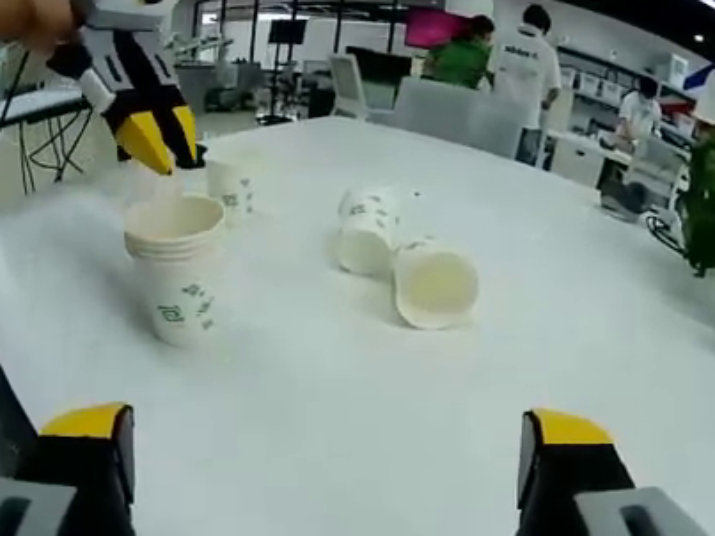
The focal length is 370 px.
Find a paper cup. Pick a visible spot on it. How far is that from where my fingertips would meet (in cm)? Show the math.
Where the fingertips would meet: pixel (356, 387), depth ≈ 12.8 cm
Paper cup: pixel (368, 212), depth ≈ 37.6 cm
Forward = object depth - fingertip depth = 37.6 - 12.8 = 24.8 cm
Right of the fingertips ≈ 3.2 cm
Down from the fingertips ≈ -7.8 cm
Distance = √(forward² + right² + down²) = √(24.8² + 3.2² + (-7.8)²) = 26.2 cm
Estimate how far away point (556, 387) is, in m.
0.249
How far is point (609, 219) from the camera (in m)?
0.677
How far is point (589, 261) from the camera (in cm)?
46.9
